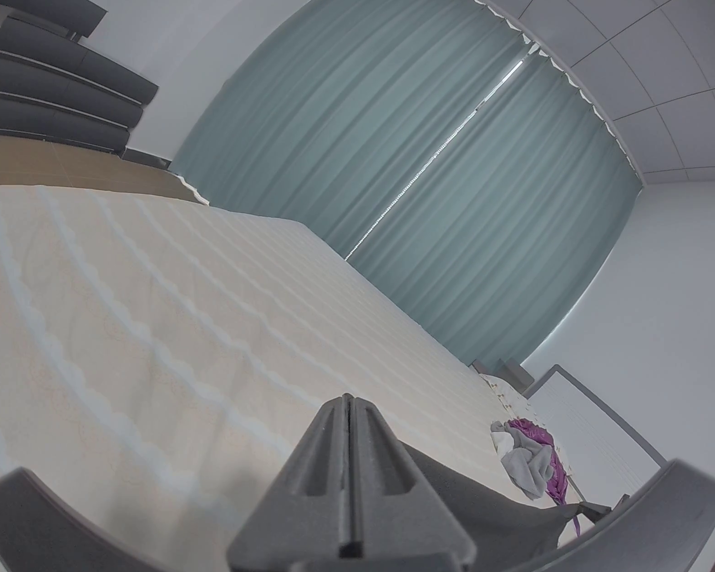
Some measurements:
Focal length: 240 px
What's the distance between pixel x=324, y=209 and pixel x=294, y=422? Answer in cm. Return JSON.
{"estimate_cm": 149.9}
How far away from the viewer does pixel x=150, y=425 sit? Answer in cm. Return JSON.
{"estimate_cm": 11.5}
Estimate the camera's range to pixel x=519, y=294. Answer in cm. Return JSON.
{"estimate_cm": 163.7}
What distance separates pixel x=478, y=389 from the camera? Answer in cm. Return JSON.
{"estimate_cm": 101.3}
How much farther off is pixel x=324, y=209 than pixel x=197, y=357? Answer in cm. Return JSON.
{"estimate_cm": 135.9}
